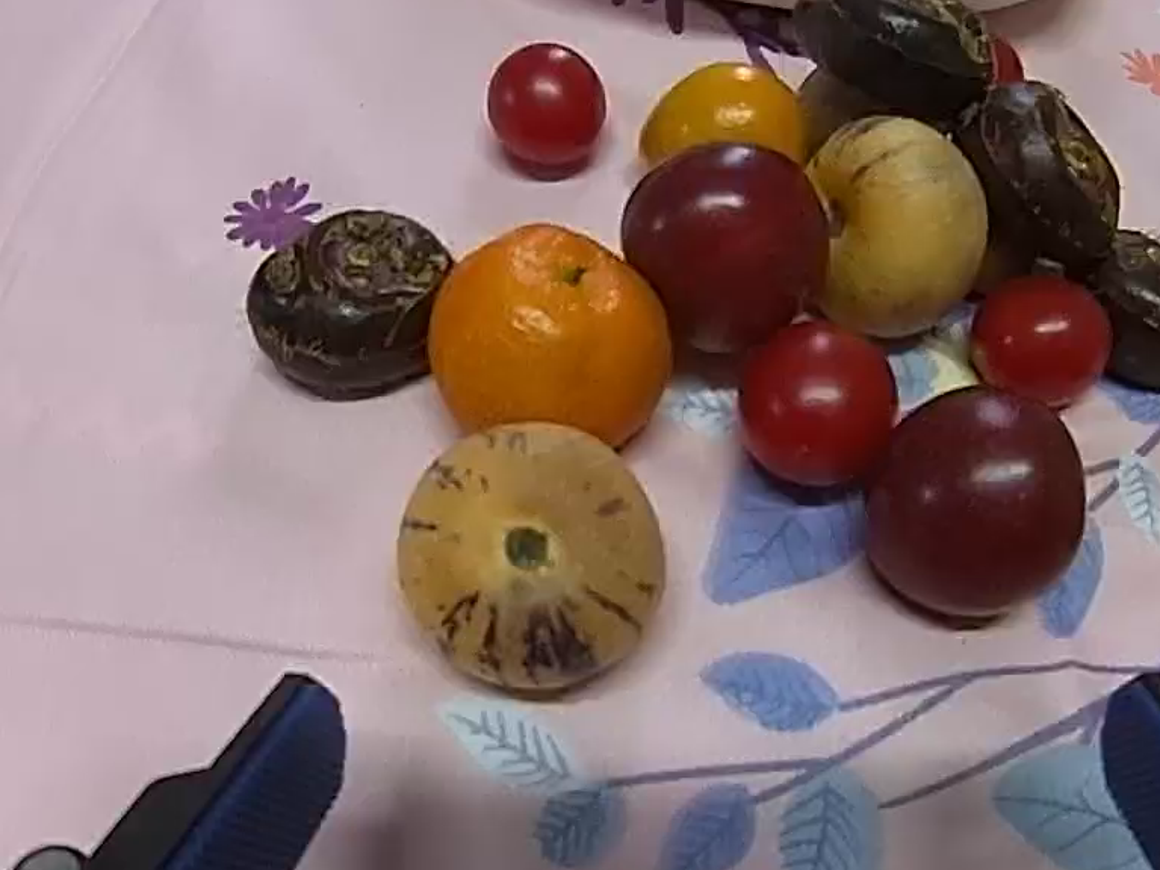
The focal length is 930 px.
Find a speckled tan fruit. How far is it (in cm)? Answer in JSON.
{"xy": [531, 540], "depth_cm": 13.3}
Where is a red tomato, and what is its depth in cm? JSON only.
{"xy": [815, 391], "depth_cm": 16.4}
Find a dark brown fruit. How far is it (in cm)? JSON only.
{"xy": [338, 301], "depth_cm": 16.5}
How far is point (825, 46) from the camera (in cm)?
20.1
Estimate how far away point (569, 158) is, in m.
0.217
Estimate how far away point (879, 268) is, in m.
0.181
